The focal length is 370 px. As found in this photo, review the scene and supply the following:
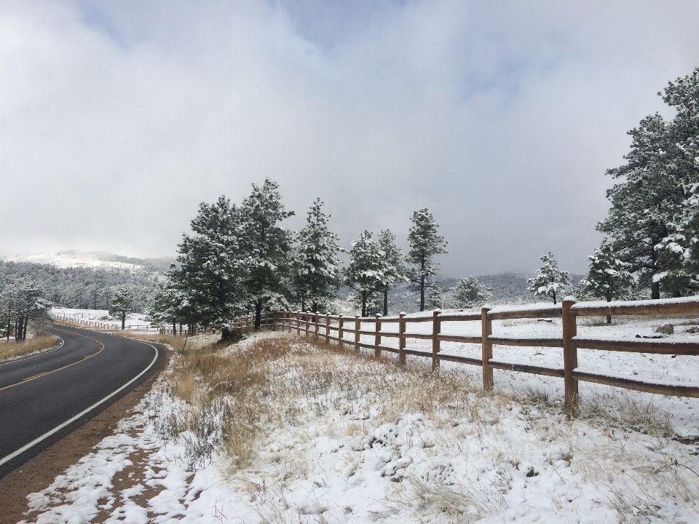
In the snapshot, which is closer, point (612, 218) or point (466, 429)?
point (466, 429)

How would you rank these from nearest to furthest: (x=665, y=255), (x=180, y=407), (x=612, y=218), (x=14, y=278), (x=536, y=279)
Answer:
(x=180, y=407) < (x=665, y=255) < (x=612, y=218) < (x=536, y=279) < (x=14, y=278)

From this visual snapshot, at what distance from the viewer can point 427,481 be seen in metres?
4.25

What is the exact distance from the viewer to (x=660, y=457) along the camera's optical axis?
12.5 ft

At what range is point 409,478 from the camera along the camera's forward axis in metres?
4.33

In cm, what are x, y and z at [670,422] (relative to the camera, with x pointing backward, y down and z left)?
(-465, 204, -408)

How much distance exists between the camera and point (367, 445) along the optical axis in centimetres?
538

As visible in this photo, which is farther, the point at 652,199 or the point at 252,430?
the point at 652,199

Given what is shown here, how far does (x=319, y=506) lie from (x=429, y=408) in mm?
2332

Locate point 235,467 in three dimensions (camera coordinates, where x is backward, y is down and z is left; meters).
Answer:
(-5.53, 3.11, 1.72)

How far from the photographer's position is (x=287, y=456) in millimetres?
5629

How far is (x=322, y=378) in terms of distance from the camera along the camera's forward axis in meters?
9.23

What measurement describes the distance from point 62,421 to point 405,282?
150 ft

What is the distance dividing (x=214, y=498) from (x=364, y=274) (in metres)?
38.9

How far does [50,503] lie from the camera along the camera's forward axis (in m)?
4.81

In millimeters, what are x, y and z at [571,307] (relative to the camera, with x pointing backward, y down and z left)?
(-5375, 668, -3264)

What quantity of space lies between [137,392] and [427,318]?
957 centimetres

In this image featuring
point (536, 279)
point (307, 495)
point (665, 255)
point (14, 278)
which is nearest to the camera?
point (307, 495)

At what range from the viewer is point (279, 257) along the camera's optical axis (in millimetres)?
29594

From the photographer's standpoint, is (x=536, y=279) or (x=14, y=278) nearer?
(x=536, y=279)

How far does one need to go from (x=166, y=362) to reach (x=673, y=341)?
2207 centimetres

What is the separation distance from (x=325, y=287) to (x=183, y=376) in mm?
21821

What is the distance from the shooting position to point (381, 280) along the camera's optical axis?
1764 inches
